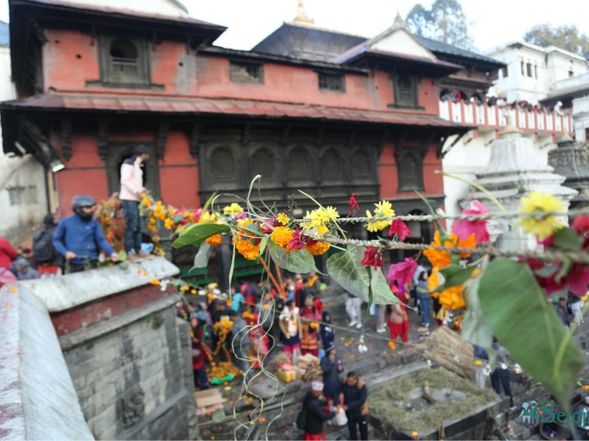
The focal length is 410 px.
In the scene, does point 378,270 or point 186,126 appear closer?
point 378,270

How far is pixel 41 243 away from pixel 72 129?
4942mm

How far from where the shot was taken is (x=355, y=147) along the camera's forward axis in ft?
48.0

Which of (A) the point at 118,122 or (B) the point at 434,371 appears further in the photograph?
(A) the point at 118,122

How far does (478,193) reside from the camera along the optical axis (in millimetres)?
17052

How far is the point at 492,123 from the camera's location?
19031 millimetres

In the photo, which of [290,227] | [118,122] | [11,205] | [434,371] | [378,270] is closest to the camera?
[378,270]

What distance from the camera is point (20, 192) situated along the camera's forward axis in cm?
1550

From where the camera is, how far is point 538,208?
794 mm

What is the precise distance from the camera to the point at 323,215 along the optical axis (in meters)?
1.57

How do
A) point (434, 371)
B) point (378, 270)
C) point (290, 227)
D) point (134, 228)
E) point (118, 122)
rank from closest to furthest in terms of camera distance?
1. point (378, 270)
2. point (290, 227)
3. point (134, 228)
4. point (434, 371)
5. point (118, 122)

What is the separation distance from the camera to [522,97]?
21817mm

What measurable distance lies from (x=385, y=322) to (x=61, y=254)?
8723mm

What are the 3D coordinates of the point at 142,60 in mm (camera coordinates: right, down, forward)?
(-4423, -4674, 11882)

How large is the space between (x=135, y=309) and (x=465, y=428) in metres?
6.02

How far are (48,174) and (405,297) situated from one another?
12887 millimetres

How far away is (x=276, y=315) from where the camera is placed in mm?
9830

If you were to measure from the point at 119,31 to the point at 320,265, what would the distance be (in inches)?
351

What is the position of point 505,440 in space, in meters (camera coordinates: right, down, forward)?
(3.67, 3.82, 7.07)

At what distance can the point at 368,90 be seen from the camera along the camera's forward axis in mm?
15849

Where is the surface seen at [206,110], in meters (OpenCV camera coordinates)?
(-2.50, -3.12, 11.54)

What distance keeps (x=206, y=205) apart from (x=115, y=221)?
509 centimetres

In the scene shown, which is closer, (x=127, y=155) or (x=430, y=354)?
(x=430, y=354)
